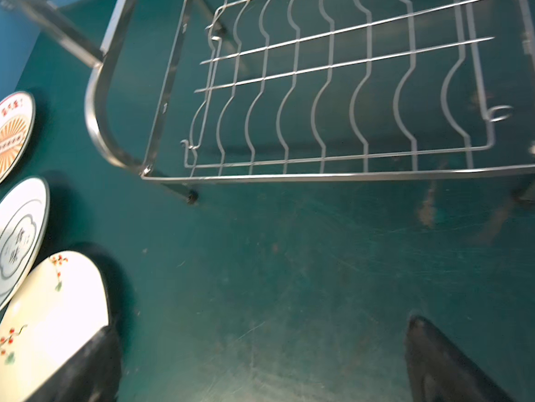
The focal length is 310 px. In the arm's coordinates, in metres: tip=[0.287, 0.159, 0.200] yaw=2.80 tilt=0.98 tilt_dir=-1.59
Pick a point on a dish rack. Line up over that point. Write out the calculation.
Dish rack: at (366, 65)
Going straight down, the gripper lands at: (350, 325)
Offset right in the picture ≈ 0.047 m
Offset up in the picture ≈ 0.225 m
Picture right, in the arm's axes = (cos(yaw), sin(yaw)) = (cos(2.80), sin(2.80)) = (-0.942, 0.335)
Picture up, in the arm's axes = (-sin(yaw), cos(yaw)) = (-0.335, -0.942)
Move = offset right × picture right + offset up × picture up = 0.047 × (-0.942, 0.335) + 0.225 × (-0.335, -0.942) = (-0.120, -0.196) m
New position = tip + move = (0.287, 0.159) + (-0.120, -0.196) = (0.167, -0.037) m
Length of the move = √((-0.120)² + (-0.196)²) = 0.230 m
Lined up before the move (within 0.02 m)? 0.230 ≥ 0.02, so no
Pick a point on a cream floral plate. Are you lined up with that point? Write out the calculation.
Cream floral plate: at (57, 310)
Going straight down, the gripper lands at: (350, 325)
Offset right in the picture ≈ -0.359 m
Offset up in the picture ≈ 0.013 m
Picture right, in the arm's axes = (cos(yaw), sin(yaw)) = (cos(2.80), sin(2.80)) = (-0.942, 0.335)
Picture up, in the arm's axes = (-sin(yaw), cos(yaw)) = (-0.335, -0.942)
Move = offset right × picture right + offset up × picture up = -0.359 × (-0.942, 0.335) + 0.013 × (-0.335, -0.942) = (0.334, -0.133) m
New position = tip + move = (0.287, 0.159) + (0.334, -0.133) = (0.621, 0.026) m
Length of the move = √(0.334² + (-0.133)²) = 0.360 m
Lined up (within 0.02 m)? 0.360 ≥ 0.02, so no
